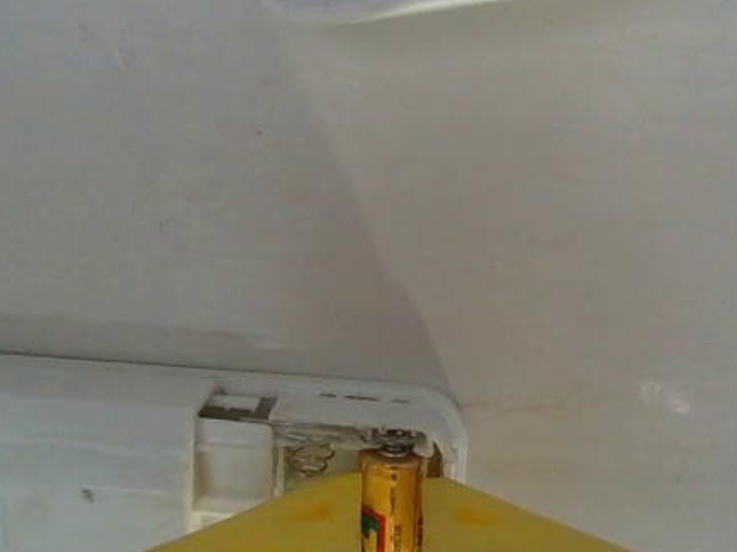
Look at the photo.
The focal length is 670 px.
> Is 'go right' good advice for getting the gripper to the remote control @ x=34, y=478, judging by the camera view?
no
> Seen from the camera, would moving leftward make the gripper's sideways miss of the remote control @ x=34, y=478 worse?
no
